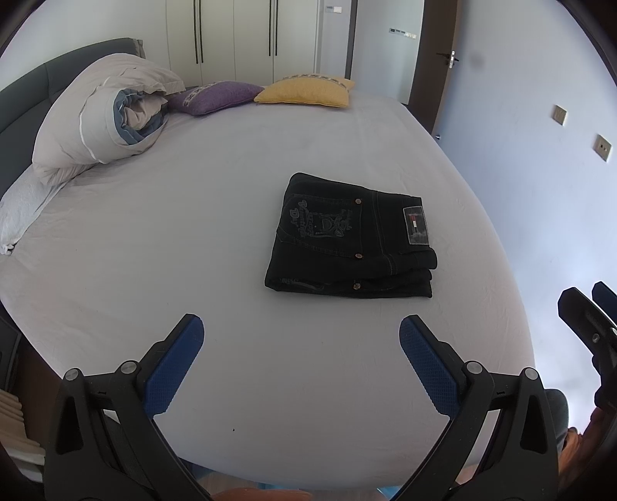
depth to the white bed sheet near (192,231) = 426 millimeters
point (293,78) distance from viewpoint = 988 millimeters
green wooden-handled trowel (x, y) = not visible
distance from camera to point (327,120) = 830 millimeters
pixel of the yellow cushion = (304,90)
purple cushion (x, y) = (216,96)
